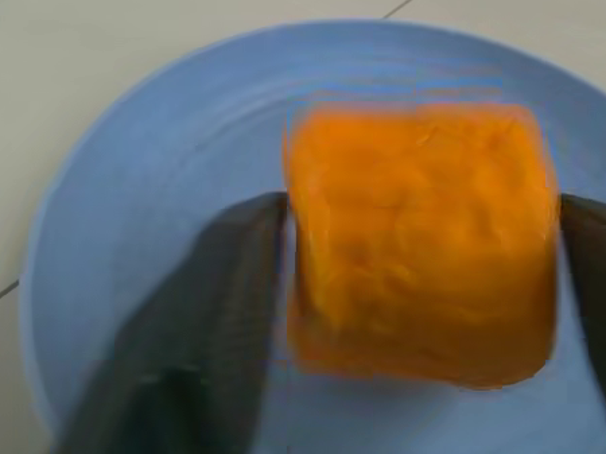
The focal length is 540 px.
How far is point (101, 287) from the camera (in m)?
0.138
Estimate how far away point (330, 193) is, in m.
0.094
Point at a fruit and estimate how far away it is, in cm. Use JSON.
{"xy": [419, 235], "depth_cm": 8.9}
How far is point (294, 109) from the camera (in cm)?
20.4
